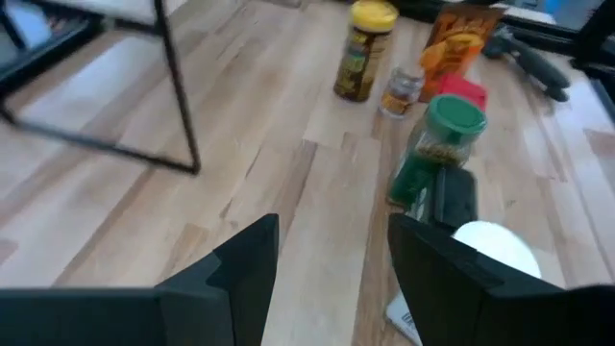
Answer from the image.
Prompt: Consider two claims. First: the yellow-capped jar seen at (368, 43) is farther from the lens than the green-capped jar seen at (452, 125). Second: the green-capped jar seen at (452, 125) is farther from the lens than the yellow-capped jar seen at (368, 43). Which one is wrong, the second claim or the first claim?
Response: the second claim

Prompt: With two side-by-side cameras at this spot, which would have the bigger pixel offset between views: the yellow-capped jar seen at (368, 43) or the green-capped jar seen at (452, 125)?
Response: the green-capped jar

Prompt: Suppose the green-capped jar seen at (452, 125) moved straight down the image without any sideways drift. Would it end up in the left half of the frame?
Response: no

